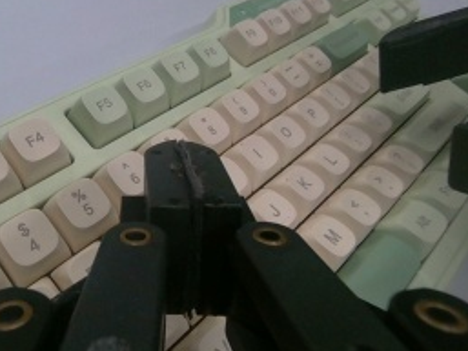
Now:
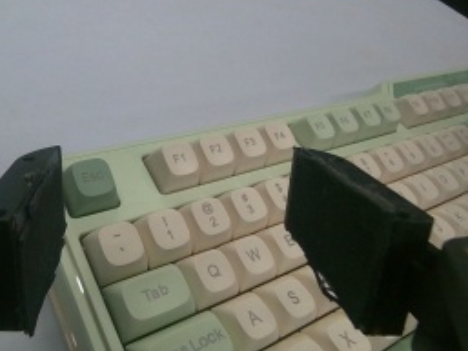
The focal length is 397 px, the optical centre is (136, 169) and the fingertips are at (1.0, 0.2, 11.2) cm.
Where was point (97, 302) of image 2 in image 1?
out of view
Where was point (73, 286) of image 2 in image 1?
out of view
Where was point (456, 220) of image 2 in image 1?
[297, 191]
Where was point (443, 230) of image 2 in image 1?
[279, 210]
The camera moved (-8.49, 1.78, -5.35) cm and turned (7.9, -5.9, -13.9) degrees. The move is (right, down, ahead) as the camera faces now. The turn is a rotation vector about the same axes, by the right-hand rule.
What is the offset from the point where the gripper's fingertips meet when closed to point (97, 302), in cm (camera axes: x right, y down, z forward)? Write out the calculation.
Match in image 1: out of view, so can't triangulate
Depth by eye ~ 12.5 cm
Right of the camera = (x - centre x) * depth / focal length = (97 - 136) * 12.5 / 397 = -1.2 cm
Down from the camera = (y - centre y) * depth / focal length = (302 - 169) * 12.5 / 397 = 4.2 cm
From the fingertips = (right, down, depth) - fingertips = (-1.2, 4.2, 12.5) - (1.0, 0.2, 11.2) = (-2.2, 4.0, 1.3) cm
Between the fingers? no
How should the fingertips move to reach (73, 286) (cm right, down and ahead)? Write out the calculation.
Match in image 1: out of view, so can't triangulate
Depth by eye ~ 12.8 cm
Right of the camera = (x - centre x) * depth / focal length = (73 - 136) * 12.8 / 397 = -2.0 cm
Down from the camera = (y - centre y) * depth / focal length = (286 - 169) * 12.8 / 397 = 3.8 cm
From the fingertips = (right, down, depth) - fingertips = (-2.0, 3.8, 12.8) - (1.0, 0.2, 11.2) = (-3.0, 3.6, 1.6) cm
Between the fingers? no
